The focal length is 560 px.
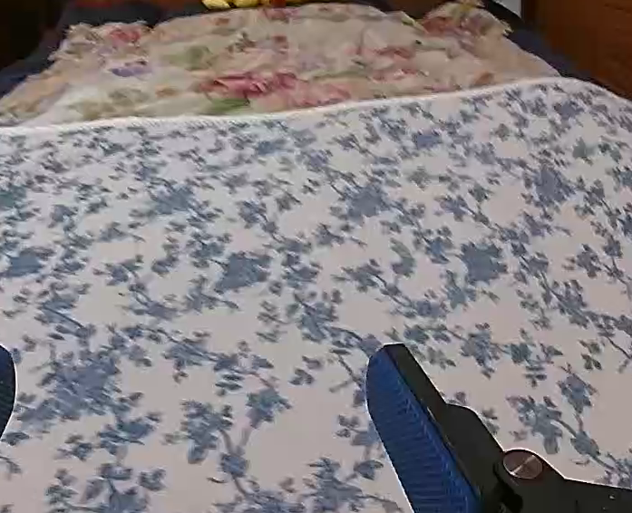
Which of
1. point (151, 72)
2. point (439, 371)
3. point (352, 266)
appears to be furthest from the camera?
point (151, 72)

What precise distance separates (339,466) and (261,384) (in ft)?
0.28

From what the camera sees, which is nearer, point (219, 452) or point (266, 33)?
point (219, 452)

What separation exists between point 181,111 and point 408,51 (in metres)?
0.62

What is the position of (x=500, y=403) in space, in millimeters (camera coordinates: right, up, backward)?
(126, -99, -354)

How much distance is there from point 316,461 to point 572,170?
0.51m

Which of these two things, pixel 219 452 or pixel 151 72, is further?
pixel 151 72

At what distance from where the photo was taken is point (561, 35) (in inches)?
54.27

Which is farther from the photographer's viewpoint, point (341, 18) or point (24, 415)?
point (341, 18)

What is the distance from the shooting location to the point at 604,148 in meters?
0.66

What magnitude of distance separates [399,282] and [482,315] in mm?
81

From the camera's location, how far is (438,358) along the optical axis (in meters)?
0.40

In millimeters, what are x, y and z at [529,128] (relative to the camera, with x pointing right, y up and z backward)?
(311, 172, -746)

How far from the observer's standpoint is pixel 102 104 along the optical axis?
95.1 cm

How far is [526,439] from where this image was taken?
32.4cm

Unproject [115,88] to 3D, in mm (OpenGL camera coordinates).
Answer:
(-403, 343, -1054)

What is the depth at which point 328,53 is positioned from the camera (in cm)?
130.2

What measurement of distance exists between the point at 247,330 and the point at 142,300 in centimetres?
9.8

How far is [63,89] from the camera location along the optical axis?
1.06m

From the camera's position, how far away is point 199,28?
1.49 meters

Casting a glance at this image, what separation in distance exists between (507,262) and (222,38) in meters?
1.16

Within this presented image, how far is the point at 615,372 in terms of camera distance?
37.4cm

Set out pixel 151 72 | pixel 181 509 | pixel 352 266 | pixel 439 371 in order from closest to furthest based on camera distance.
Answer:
pixel 181 509
pixel 439 371
pixel 352 266
pixel 151 72
